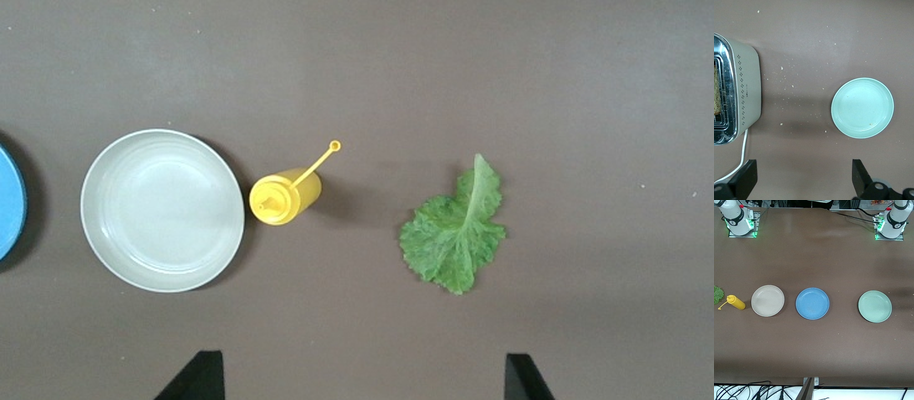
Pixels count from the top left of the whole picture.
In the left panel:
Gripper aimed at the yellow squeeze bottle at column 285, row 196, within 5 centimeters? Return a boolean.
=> false
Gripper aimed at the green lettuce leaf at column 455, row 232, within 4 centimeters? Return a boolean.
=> false
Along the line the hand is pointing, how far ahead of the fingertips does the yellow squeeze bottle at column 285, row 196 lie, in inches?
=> 10.9 inches
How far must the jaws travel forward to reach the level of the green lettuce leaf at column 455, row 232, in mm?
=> 407 millimeters
